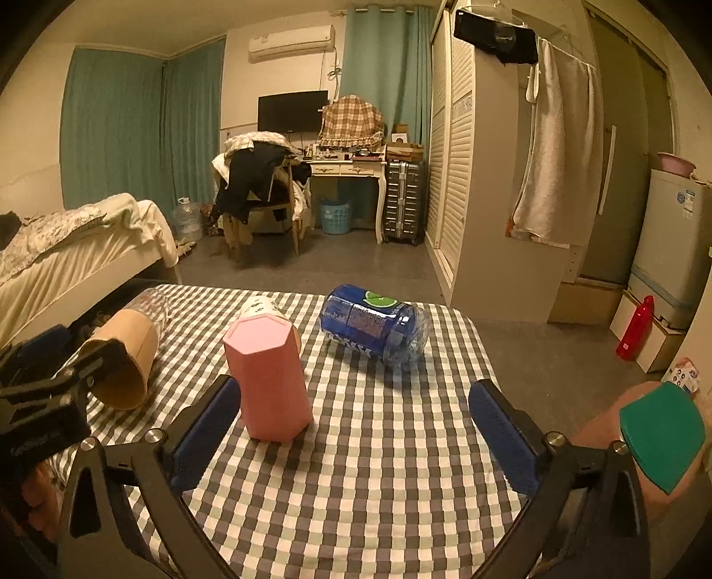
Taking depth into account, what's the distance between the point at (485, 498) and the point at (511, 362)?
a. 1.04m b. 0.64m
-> a
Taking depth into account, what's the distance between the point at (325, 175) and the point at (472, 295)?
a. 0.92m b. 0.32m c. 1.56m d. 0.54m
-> c
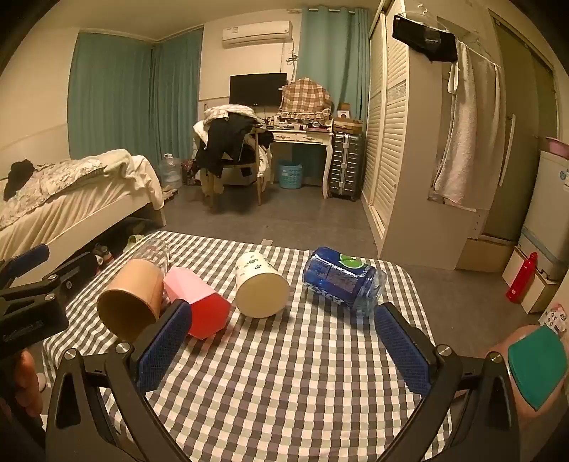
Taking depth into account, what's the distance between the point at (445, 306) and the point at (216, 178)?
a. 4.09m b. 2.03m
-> b
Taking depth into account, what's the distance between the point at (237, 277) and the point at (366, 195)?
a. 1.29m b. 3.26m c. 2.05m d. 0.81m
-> c
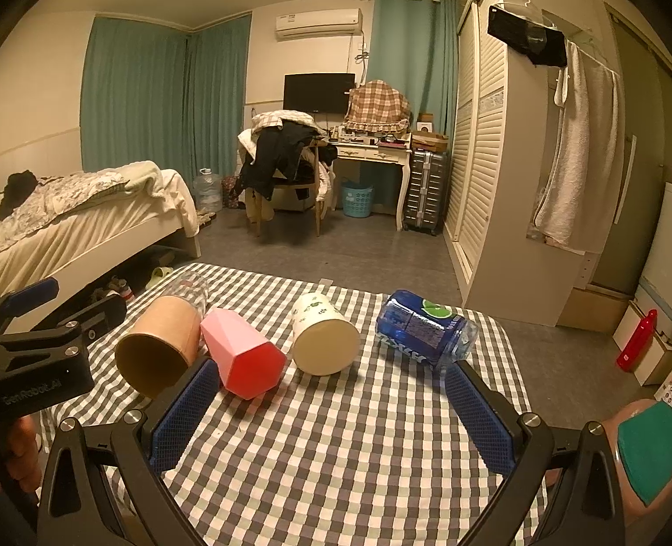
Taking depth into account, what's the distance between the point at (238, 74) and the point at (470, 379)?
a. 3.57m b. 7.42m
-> a
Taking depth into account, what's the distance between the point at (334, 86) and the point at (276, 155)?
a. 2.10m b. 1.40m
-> b
